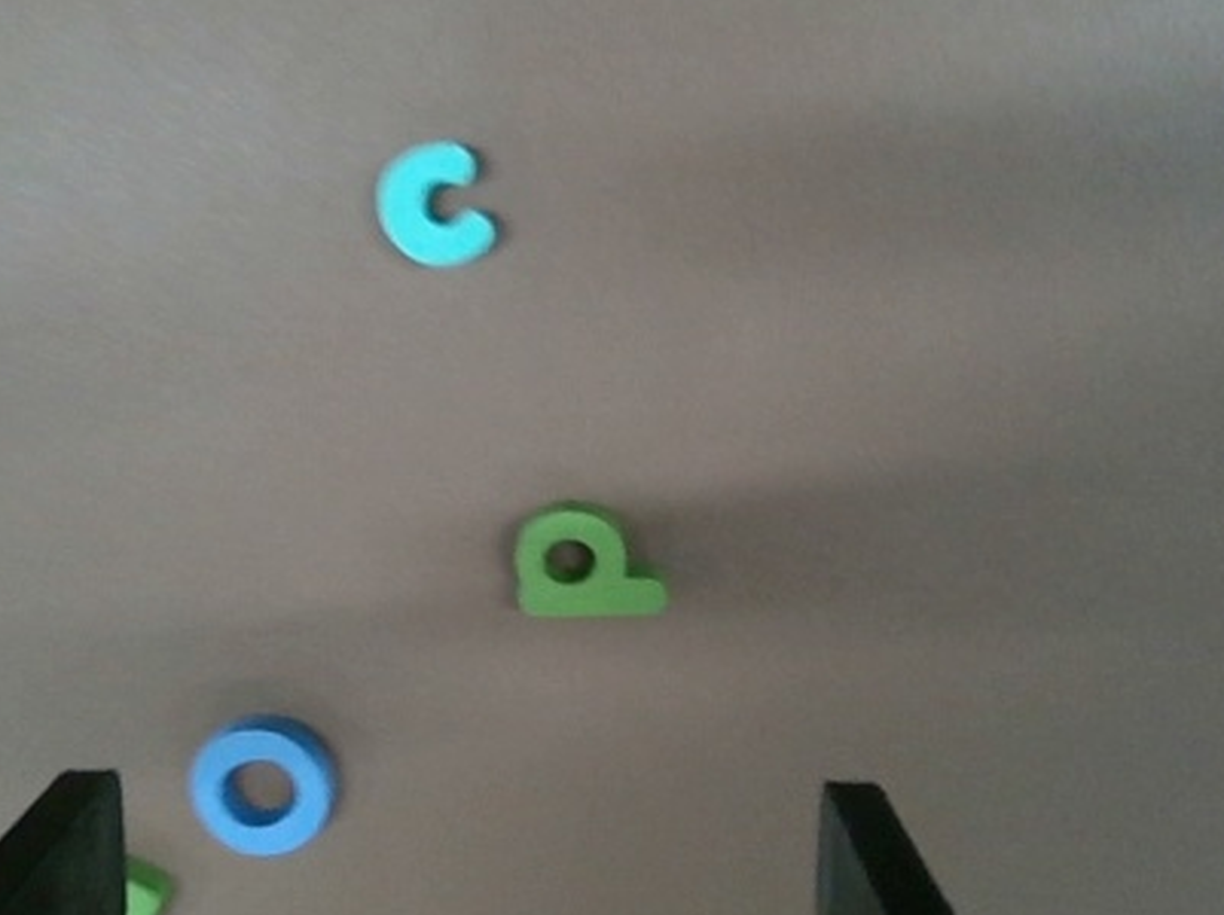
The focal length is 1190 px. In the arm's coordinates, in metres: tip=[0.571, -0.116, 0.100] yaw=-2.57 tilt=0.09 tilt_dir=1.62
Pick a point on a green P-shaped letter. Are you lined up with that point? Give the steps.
Green P-shaped letter: pixel (554, 590)
Spot straight below the gripper: (520, 596)
Gap right in the image ≈ 0.008 m
Gap up in the image ≈ 0.002 m
Image right, in the arm's axes = (cos(yaw), sin(yaw)) = (cos(-2.57), sin(-2.57)) = (-0.841, -0.541)
Image up, in the arm's axes = (-sin(yaw), cos(yaw)) = (0.541, -0.841)
Move = gap right * image right + gap up * image up = 0.008 * (-0.841, -0.541) + 0.002 * (0.541, -0.841) = (-0.006, -0.006) m
Target = tip + move = (0.571, -0.116) + (-0.006, -0.006) = (0.565, -0.122) m
Length of the move = sqrt((-0.006)^2 + (-0.006)^2) = 0.008 m
Lined up (within 0.02 m)? 0.008 < 0.02, so yes
